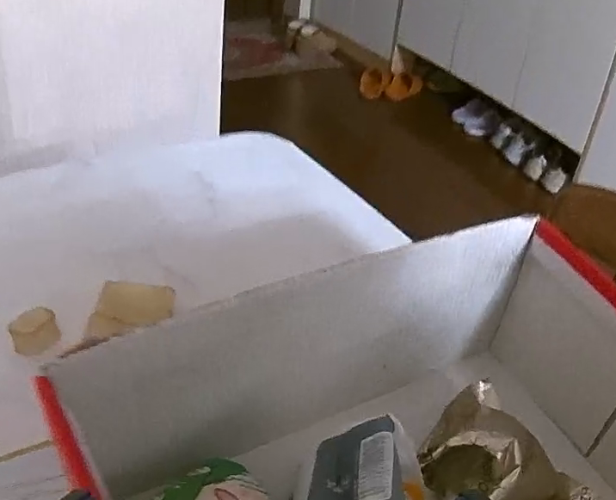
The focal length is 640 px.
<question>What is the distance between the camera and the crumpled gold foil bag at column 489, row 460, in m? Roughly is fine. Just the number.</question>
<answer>0.29</answer>
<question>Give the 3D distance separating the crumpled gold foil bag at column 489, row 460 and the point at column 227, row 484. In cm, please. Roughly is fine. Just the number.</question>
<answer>13</answer>
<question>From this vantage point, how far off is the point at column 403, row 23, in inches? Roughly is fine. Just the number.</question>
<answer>101</answer>
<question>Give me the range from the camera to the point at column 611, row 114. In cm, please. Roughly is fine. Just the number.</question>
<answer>185</answer>
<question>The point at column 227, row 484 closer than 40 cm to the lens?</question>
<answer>Yes.</answer>
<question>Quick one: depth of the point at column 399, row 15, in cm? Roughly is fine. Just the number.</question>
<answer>256</answer>
